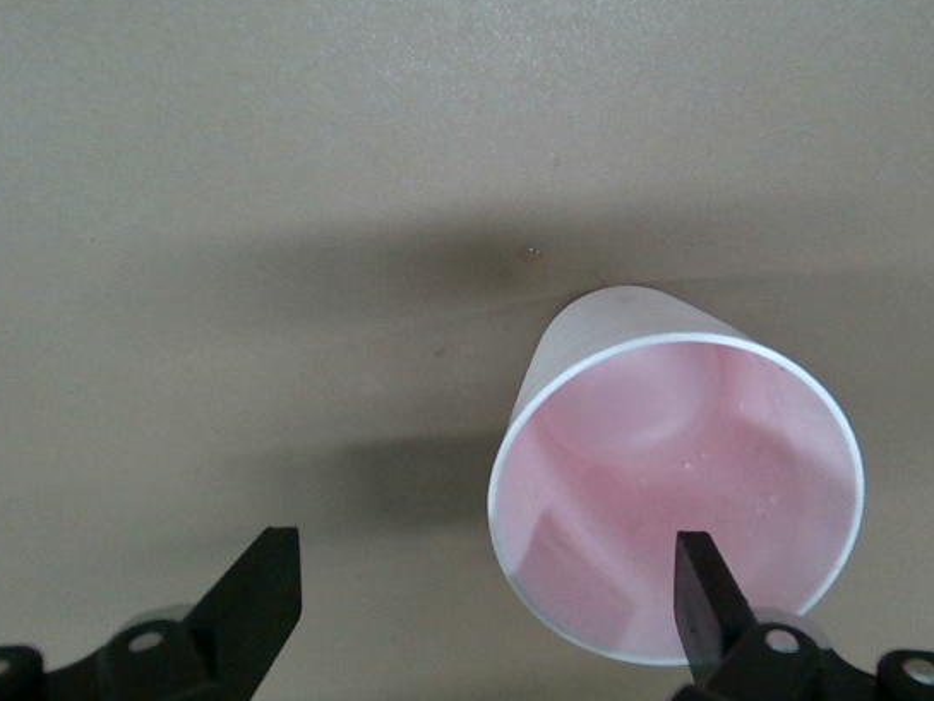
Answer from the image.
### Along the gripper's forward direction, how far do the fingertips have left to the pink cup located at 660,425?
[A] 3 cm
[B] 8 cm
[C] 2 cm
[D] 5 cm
D

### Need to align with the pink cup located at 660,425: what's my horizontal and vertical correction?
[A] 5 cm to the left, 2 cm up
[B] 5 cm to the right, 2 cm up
B

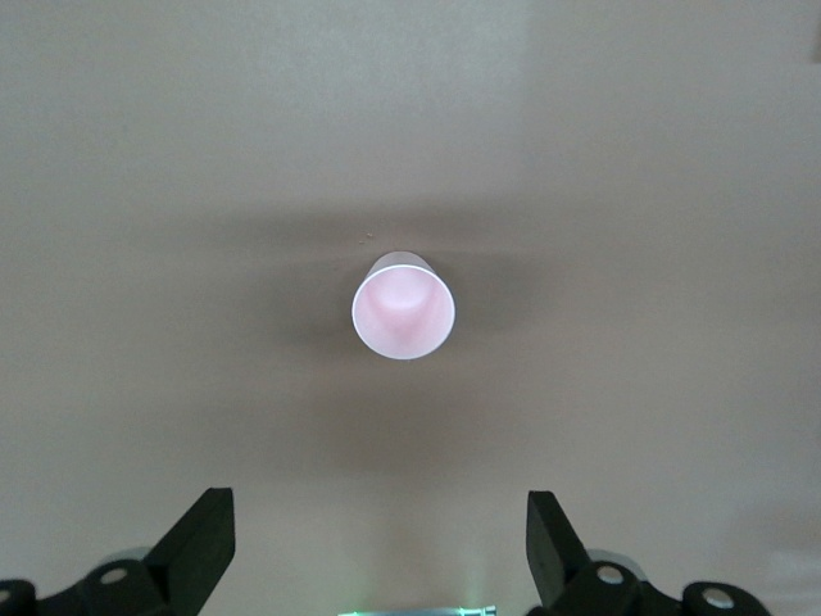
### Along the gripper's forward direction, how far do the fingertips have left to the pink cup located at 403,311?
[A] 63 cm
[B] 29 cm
B

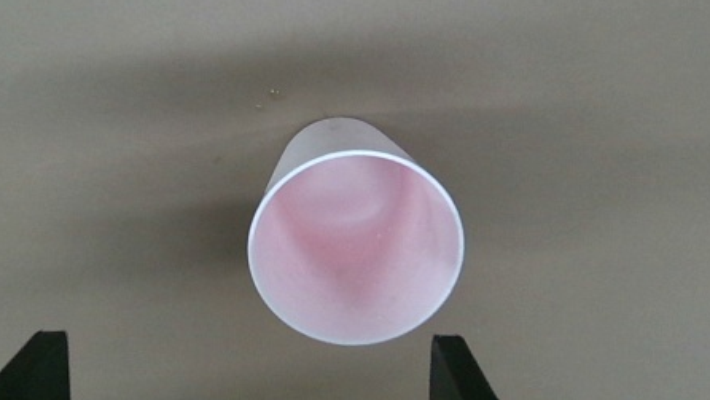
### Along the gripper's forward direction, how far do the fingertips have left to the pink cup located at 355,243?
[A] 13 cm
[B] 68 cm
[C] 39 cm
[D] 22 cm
A

